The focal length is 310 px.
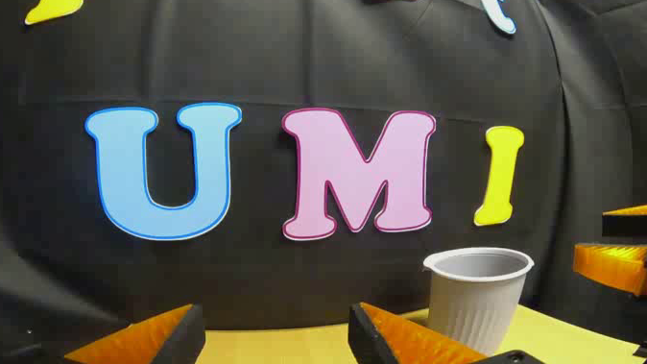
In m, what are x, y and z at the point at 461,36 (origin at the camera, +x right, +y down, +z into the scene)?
(0.418, -0.466, 0.735)

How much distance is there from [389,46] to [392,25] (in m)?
0.079

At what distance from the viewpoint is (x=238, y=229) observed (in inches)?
24.57

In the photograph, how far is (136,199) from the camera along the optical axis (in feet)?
1.787

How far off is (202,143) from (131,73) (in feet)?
0.789

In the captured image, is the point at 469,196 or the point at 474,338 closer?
the point at 474,338

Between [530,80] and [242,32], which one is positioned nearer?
[242,32]

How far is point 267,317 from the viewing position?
658 millimetres

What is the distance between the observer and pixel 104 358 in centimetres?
7.5

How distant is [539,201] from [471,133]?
1.285 feet

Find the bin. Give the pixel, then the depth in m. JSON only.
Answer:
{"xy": [475, 293], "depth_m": 0.487}

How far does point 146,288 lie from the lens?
574 millimetres

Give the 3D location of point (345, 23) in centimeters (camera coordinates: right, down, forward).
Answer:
(6.6, -43.7, 66.1)

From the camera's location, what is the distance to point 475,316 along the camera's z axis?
0.486 metres

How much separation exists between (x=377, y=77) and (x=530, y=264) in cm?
59.6

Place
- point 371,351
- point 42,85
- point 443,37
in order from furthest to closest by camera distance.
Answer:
1. point 443,37
2. point 42,85
3. point 371,351

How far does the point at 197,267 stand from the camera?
60.7 centimetres

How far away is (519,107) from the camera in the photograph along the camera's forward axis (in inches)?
30.69
